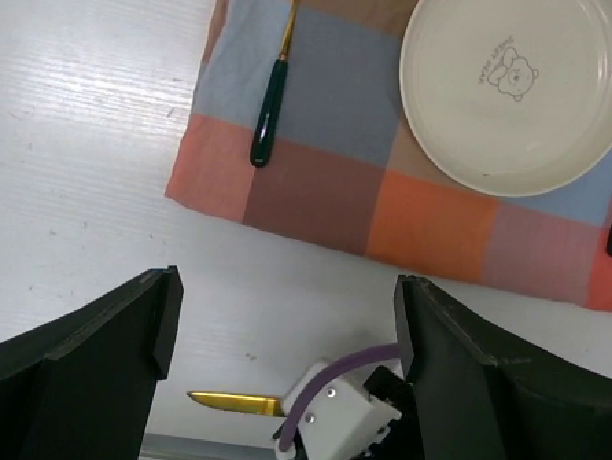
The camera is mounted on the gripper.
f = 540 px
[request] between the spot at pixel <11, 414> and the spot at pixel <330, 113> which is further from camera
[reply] spot at pixel <330, 113>
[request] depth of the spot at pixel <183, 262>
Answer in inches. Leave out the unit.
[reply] 17.4
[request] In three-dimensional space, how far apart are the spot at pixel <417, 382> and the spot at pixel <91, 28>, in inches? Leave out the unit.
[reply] 14.9
